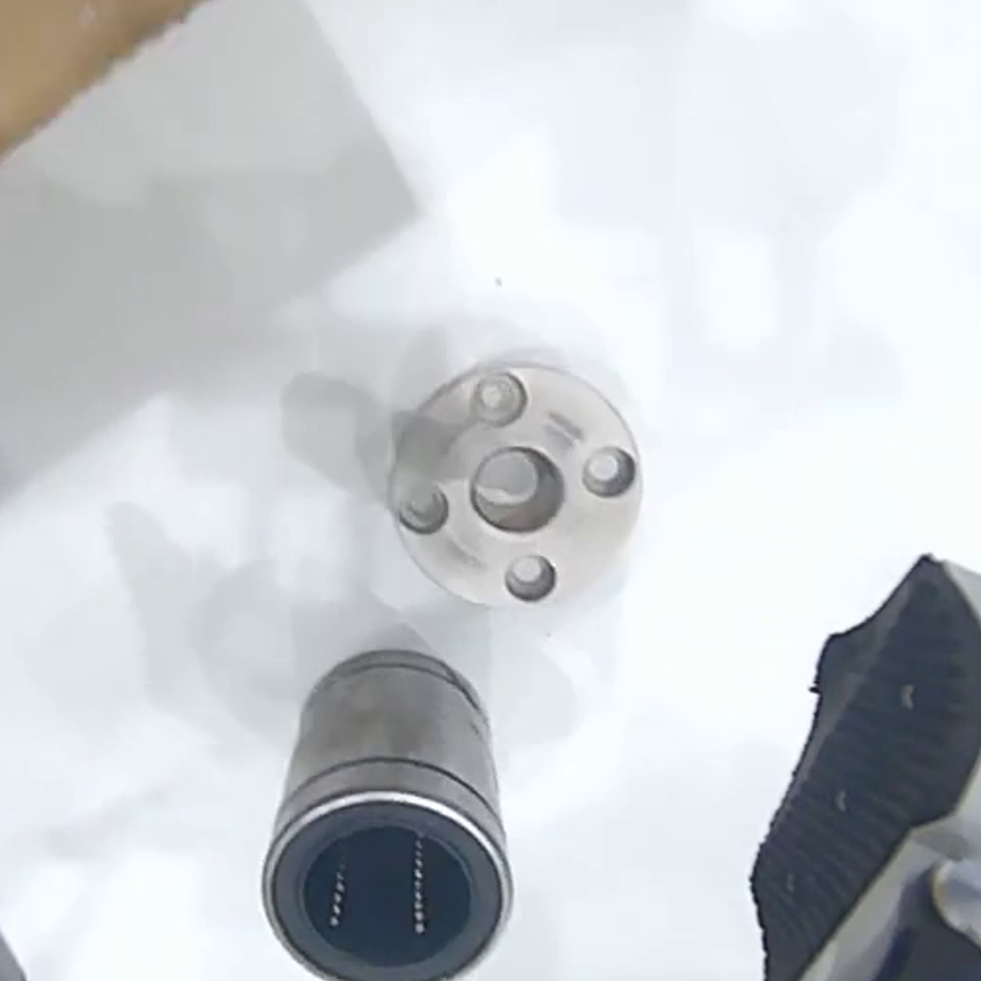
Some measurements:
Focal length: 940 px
The round metal flange seen at [515, 482]: how wide? Tell me briefly.
Answer:
57 millimeters or so.
